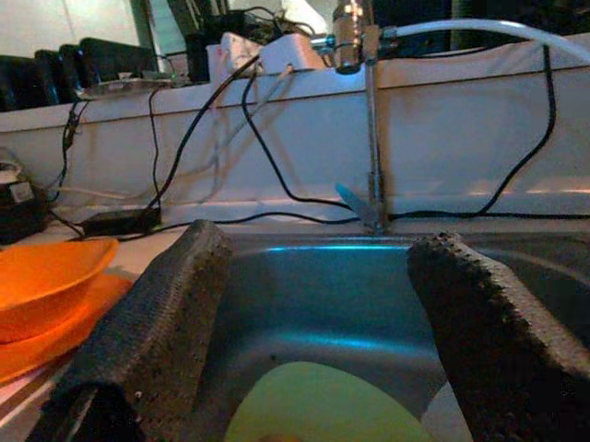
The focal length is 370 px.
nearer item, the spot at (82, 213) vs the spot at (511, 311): The spot at (511, 311).
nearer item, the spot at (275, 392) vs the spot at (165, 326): The spot at (165, 326).
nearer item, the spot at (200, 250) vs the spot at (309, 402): The spot at (200, 250).
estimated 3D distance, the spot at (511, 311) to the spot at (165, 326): 6.0 cm.
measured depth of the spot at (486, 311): 6.9 cm.
